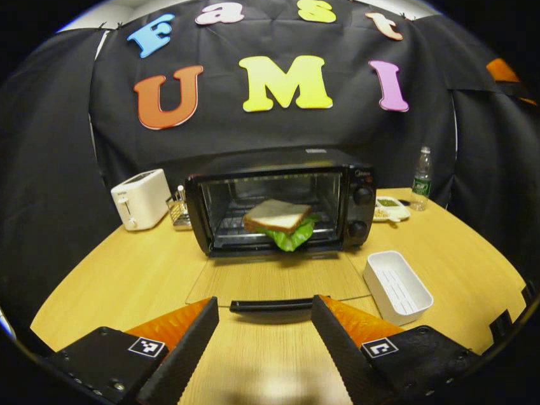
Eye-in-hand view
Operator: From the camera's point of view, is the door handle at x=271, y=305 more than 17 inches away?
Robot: No
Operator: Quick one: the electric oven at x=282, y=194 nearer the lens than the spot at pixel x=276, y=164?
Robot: No
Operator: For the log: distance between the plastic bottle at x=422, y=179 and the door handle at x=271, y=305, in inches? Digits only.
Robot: 21
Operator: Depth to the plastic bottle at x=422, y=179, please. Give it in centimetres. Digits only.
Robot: 45
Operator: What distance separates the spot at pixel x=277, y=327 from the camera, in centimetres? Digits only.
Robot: 23
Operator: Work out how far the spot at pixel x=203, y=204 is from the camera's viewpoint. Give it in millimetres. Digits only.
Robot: 355
